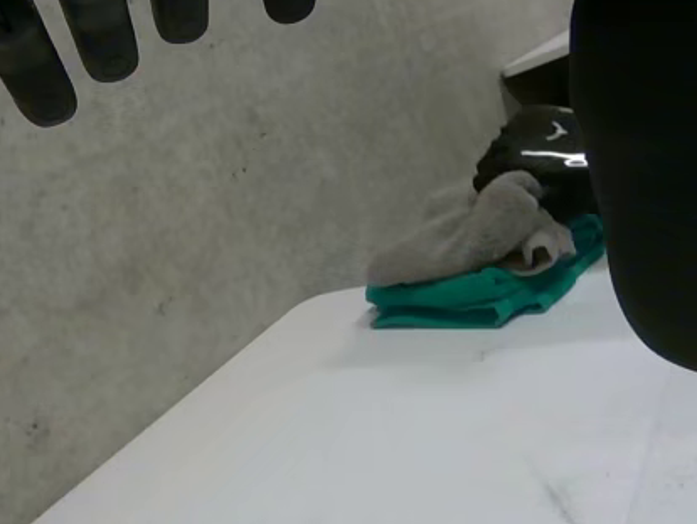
What is the depth value of point (579,475)? In cm, please. 38.5 cm.
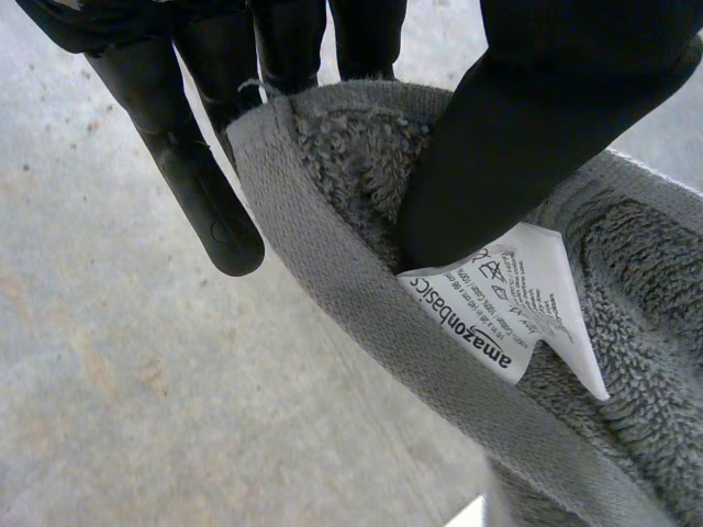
What is the depth value of point (31,226)? In cm, please. 57.8 cm.
